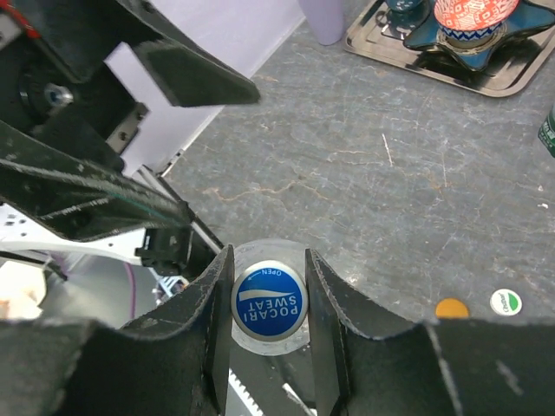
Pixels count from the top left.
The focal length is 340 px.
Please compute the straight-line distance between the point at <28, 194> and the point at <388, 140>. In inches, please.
20.8 inches

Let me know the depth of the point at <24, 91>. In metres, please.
0.177 metres

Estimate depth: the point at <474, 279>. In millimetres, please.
447 millimetres

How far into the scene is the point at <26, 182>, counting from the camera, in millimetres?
162 millimetres

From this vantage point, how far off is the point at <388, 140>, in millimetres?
576 millimetres

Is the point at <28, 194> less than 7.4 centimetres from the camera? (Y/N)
N

